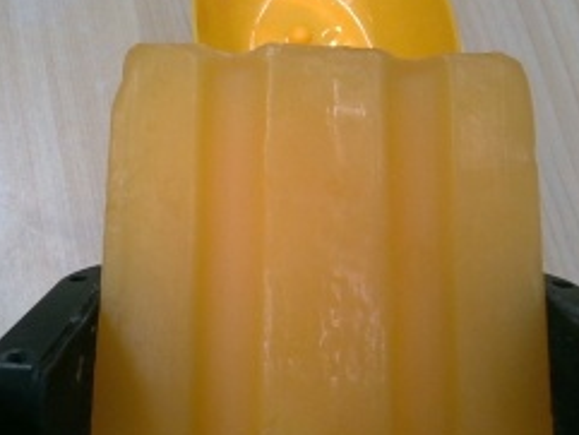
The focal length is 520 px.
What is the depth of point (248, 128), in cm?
7.8
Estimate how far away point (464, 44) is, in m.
0.218
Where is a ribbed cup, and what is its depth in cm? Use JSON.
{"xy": [323, 304], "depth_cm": 7.4}
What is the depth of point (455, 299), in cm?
7.6
